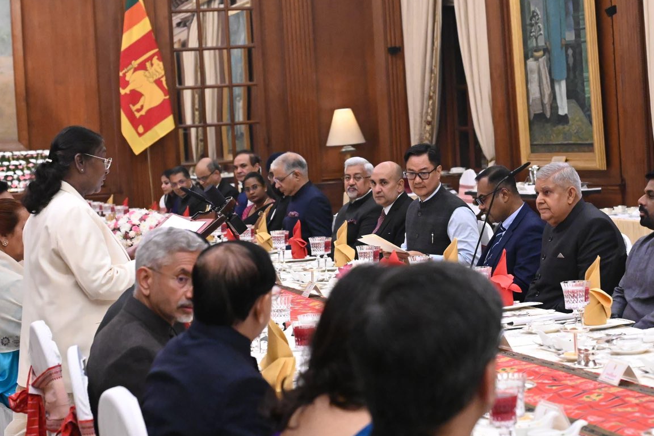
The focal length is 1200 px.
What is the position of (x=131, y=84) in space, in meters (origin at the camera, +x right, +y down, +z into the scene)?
(-2.05, -1.40, 12.71)

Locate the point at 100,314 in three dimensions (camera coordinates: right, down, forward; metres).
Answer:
(-0.82, 0.35, 4.44)

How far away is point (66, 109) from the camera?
1307 centimetres

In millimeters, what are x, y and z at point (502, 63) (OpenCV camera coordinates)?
(1505, -1330, 10177)

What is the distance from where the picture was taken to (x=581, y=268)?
16.6 feet

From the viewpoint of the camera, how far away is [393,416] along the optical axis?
150 centimetres

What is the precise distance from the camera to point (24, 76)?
12952 millimetres

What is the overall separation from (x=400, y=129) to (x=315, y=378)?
10.7 m

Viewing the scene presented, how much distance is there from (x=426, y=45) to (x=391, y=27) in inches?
37.6

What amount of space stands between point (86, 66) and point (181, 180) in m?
2.68

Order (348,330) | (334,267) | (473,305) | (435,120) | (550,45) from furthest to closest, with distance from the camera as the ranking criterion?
1. (435,120)
2. (550,45)
3. (334,267)
4. (348,330)
5. (473,305)

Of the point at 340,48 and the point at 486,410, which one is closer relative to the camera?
the point at 486,410

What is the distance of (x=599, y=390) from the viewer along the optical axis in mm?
3136

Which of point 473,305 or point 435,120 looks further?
point 435,120

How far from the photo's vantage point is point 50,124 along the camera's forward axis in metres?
13.1

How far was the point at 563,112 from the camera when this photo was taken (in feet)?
30.9

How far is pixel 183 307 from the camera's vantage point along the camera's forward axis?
330 cm

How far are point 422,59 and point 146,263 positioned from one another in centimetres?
882

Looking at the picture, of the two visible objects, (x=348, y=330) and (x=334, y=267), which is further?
(x=334, y=267)

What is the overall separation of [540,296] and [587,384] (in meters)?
1.99

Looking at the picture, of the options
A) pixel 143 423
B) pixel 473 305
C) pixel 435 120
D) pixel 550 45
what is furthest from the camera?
pixel 435 120

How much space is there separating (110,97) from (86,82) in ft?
1.04

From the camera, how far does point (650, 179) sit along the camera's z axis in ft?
15.1
